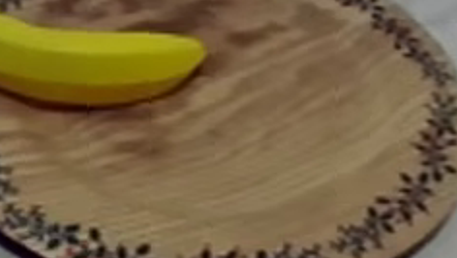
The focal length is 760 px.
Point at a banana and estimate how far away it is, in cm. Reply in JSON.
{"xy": [59, 66], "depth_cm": 35.5}
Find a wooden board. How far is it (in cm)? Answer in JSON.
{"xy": [252, 187], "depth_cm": 35.8}
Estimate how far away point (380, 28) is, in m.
0.462
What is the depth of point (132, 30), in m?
0.432
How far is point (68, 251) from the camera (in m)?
0.305
